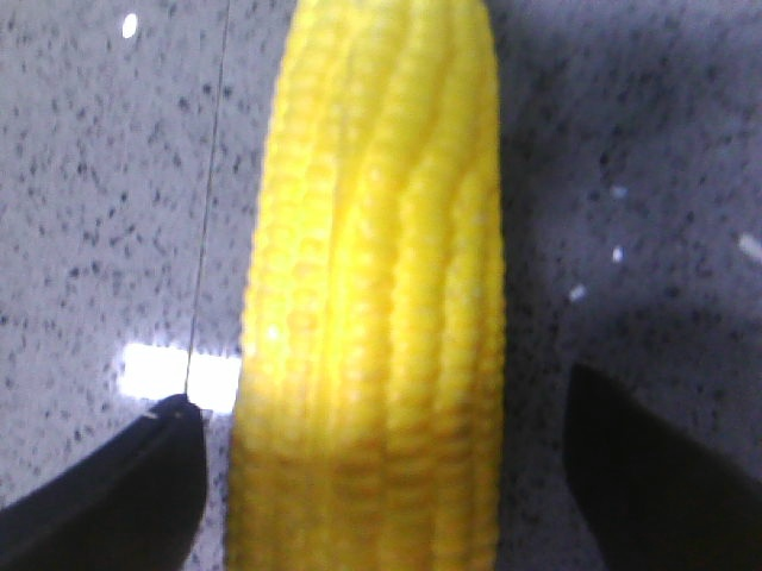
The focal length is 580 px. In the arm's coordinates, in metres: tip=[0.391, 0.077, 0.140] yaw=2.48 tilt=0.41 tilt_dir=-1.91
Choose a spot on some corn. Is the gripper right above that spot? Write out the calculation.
Corn: pixel (369, 425)
Going straight down, the gripper lands at: (392, 432)
Error right in the picture ~ -0.001 m
Error up in the picture ~ 0.007 m
Picture right, in the arm's axes = (cos(yaw), sin(yaw)) = (cos(2.48), sin(2.48)) = (-0.789, 0.614)
Picture up, in the arm's axes = (-sin(yaw), cos(yaw)) = (-0.614, -0.789)
Move = error right * picture right + error up * picture up = -0.001 * (-0.789, 0.614) + 0.007 * (-0.614, -0.789) = (-0.004, -0.006) m
Target = tip + move = (0.391, 0.077) + (-0.004, -0.006) = (0.387, 0.071) m
Distance to move = sqrt((-0.004)**2 + (-0.006)**2) = 0.007 m
Lined up (within 0.02 m)? 0.007 < 0.02, so yes
